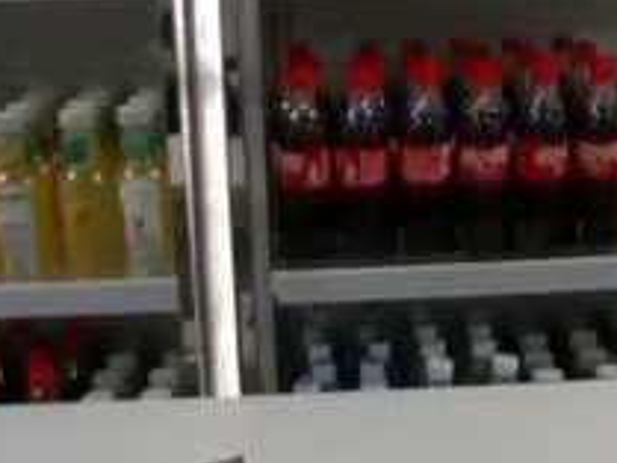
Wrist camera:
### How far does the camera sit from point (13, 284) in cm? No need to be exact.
Around 116 cm.

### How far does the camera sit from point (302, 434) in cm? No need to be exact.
Around 57 cm.

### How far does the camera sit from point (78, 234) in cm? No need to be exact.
Around 117 cm.

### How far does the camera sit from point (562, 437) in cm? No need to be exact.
Around 55 cm.

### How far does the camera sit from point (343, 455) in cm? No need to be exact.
Around 55 cm.

